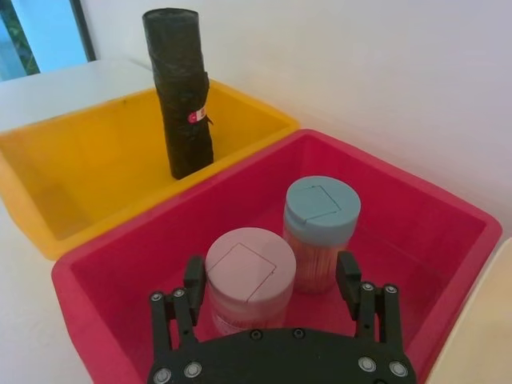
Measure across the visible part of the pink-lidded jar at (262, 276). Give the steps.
Real span ≈ 4.5 cm
Opposite edges: (208, 285), (295, 271)
Span in the image = sqrt((295 - 208)^2 + (285 - 271)^2) = 88 px
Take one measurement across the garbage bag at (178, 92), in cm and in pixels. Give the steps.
Real span ≈ 4.7 cm
Opposite edges: (158, 96), (209, 87)
Span in the image = sqrt((209 - 158)^2 + (96 - 87)^2) = 52 px
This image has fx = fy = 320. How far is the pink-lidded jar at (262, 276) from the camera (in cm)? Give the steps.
Depth = focal length * real span / span in the image = 320 * 4.5 / 88 = 16.4 cm
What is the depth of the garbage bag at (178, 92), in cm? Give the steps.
Depth = focal length * real span / span in the image = 320 * 4.7 / 52 = 28.9 cm
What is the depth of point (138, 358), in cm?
21.1
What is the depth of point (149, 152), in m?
0.39
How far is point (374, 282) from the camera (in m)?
0.26
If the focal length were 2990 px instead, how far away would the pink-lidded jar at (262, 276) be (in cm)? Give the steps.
Depth = focal length * real span / span in the image = 2990 * 4.5 / 88 = 152.9 cm
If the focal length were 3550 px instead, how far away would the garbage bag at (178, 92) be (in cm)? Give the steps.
Depth = focal length * real span / span in the image = 3550 * 4.7 / 52 = 320.9 cm
